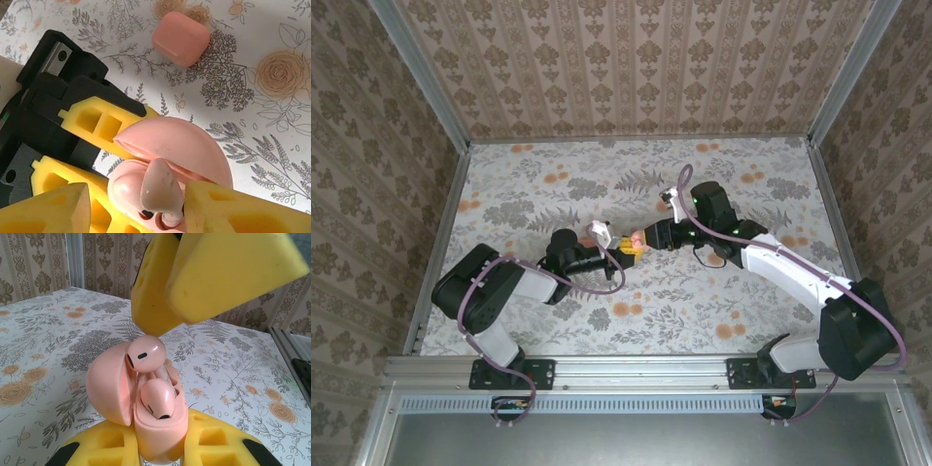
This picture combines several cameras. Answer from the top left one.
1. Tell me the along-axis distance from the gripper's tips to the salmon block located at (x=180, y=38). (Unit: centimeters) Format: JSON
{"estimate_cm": 22.4}
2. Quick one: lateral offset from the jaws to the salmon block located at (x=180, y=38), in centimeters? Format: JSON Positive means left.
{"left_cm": -4.5}
